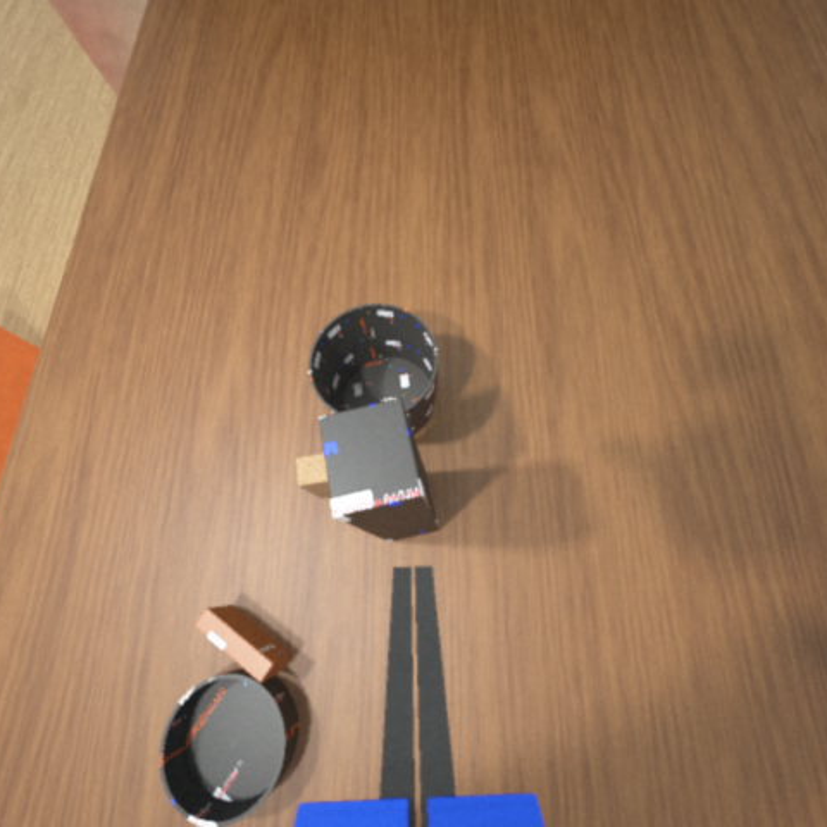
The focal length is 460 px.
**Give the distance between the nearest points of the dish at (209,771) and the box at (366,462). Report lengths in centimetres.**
16.0

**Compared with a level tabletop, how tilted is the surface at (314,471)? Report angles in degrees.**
0

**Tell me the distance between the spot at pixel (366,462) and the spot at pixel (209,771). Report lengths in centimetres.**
36.0

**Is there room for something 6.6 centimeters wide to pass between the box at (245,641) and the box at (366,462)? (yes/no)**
yes

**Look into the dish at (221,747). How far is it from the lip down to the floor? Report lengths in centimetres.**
3.5

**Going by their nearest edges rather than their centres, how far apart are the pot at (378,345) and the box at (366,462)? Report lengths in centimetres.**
3.2

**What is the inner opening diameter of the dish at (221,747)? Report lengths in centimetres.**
10.2

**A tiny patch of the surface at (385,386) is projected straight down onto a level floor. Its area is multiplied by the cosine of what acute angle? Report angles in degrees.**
0

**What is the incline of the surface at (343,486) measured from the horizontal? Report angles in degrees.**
0

